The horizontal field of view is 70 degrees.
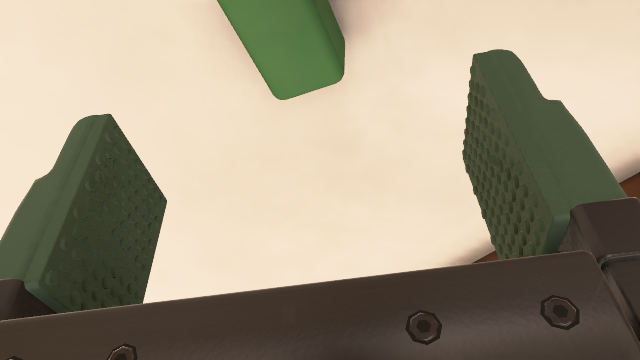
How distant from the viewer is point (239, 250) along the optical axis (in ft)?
1.331

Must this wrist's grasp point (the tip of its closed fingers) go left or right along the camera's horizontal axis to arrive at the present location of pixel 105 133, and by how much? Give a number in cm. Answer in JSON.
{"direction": "left", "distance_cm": 4.9}

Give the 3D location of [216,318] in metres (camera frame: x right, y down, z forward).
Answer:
(-0.015, 0.021, 0.067)

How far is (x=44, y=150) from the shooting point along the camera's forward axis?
1.073ft

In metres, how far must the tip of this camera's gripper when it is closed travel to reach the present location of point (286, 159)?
0.191

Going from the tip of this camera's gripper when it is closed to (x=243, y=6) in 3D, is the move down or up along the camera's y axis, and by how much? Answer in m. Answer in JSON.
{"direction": "up", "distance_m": 0.064}

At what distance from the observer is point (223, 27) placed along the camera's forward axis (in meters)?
0.250

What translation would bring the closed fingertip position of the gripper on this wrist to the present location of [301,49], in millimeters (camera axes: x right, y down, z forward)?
(-3, -49, 82)

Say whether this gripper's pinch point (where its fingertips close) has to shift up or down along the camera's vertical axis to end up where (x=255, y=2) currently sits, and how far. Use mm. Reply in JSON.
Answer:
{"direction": "up", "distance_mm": 65}

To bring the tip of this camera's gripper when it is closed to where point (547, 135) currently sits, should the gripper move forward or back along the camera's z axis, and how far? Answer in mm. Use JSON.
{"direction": "back", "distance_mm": 42}

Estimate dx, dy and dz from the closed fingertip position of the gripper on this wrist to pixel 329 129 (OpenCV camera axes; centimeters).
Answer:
(1.2, -2.1, 16.8)

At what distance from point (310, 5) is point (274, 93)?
1.98 inches

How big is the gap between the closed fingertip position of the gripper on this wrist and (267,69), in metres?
0.102

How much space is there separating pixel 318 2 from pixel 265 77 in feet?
0.144

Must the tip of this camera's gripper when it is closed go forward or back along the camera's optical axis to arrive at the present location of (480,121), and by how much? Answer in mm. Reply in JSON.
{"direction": "back", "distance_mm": 18}

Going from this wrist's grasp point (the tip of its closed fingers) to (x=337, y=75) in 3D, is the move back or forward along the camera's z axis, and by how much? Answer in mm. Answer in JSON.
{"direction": "forward", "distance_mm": 92}

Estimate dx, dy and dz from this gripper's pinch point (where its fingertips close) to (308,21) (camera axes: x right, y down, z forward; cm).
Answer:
(0.1, -5.8, 7.2)

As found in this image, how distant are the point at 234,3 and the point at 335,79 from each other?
5.9cm

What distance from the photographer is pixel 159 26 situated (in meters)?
0.252

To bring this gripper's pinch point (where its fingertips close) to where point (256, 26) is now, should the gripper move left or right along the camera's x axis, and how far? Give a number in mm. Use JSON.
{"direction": "left", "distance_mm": 23}
